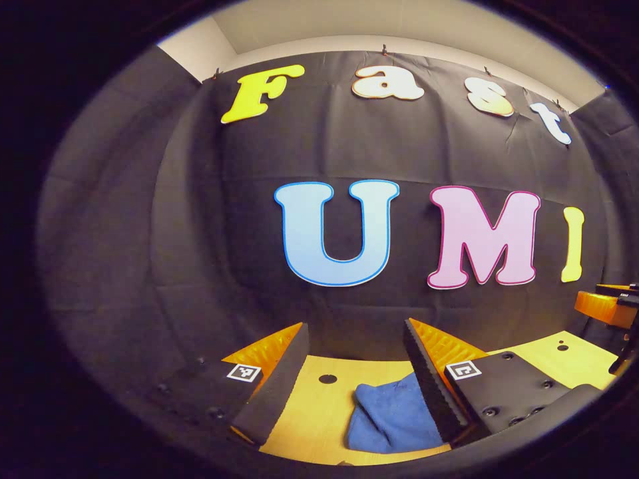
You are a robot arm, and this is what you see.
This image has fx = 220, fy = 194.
How much farther the spot at pixel (240, 191) is than the spot at pixel (481, 215) from the camera: 0.20 m.
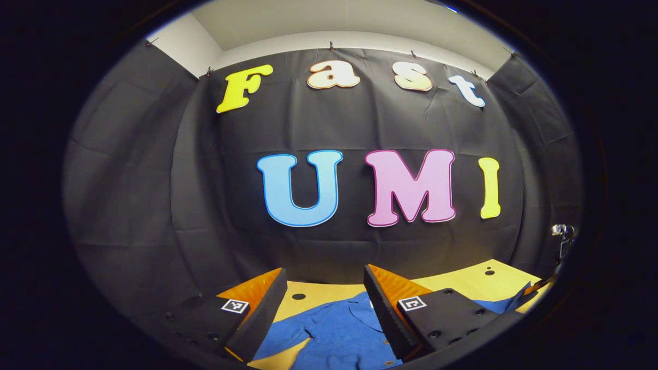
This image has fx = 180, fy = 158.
How much farther the spot at pixel (253, 235) is than the spot at pixel (461, 205) from the camera: 0.17 m.
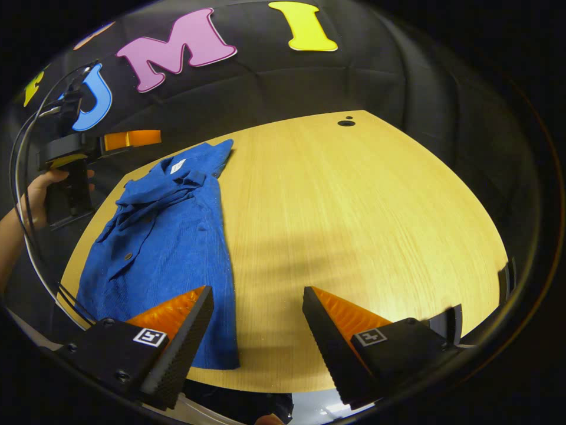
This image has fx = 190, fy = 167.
How much farther the wooden table at pixel (354, 224) is than the spot at pixel (379, 260) from the camera: 0.04 m.
